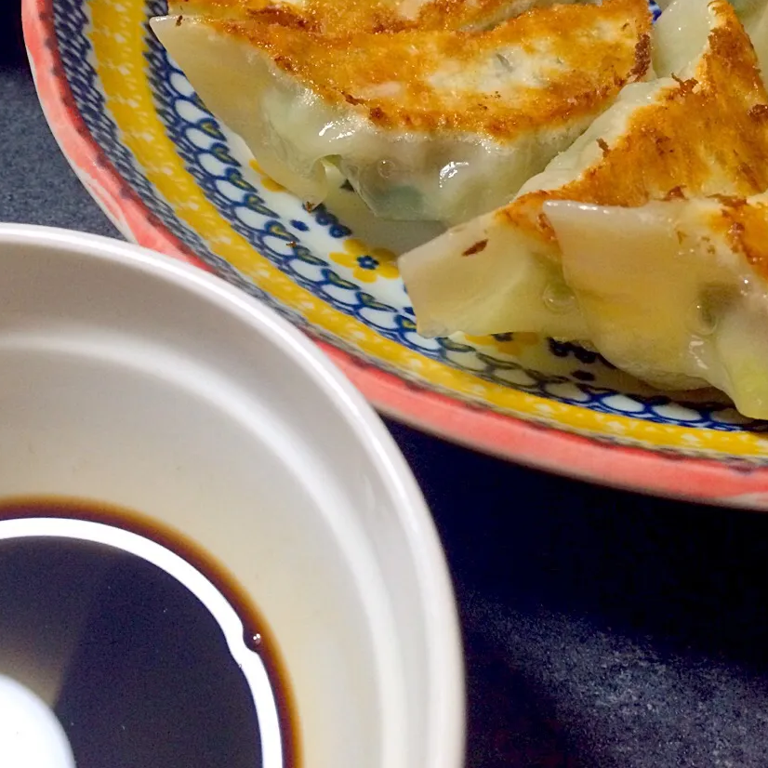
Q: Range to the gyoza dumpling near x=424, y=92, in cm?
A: 24.7 cm
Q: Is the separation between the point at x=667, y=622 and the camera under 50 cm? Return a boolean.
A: true
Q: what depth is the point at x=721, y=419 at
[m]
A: 0.228 m
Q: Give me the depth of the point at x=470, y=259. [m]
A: 0.225 m
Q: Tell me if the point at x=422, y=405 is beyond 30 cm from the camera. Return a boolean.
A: false
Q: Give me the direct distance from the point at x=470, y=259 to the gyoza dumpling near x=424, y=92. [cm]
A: 3.7 cm
